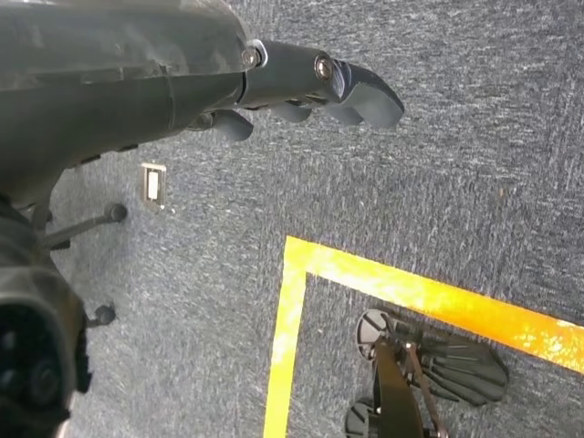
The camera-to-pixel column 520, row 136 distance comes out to 56 centimeters.
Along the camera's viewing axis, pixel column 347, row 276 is 76 centimeters out.
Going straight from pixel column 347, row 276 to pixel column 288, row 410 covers 38 centimeters.
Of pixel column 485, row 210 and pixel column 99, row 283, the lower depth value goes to pixel column 485, row 210.
